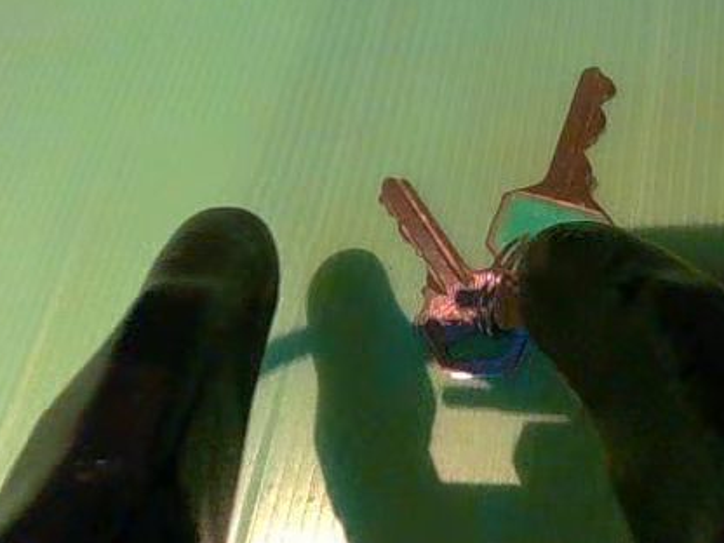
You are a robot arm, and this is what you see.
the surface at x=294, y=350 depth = 0.131 m
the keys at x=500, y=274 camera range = 0.124 m
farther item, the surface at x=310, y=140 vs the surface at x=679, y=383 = the surface at x=310, y=140
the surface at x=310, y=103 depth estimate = 0.149 m
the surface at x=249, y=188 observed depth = 0.146 m
